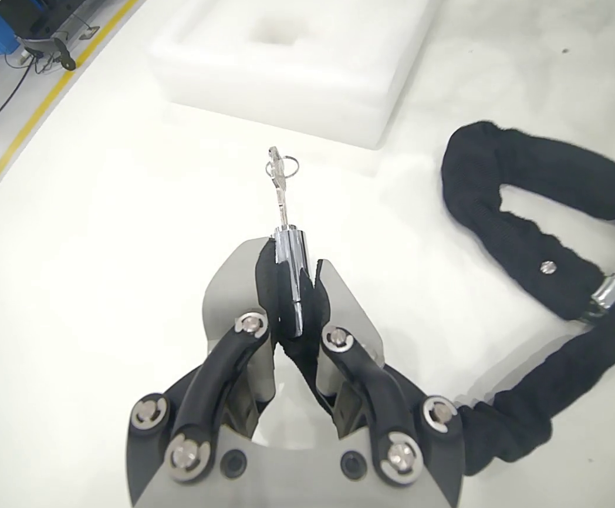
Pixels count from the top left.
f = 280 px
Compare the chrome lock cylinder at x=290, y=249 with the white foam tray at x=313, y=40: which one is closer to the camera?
the chrome lock cylinder
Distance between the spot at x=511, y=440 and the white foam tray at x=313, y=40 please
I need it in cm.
roughly 27.5 cm
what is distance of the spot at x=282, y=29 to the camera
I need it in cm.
roughly 23.1 cm
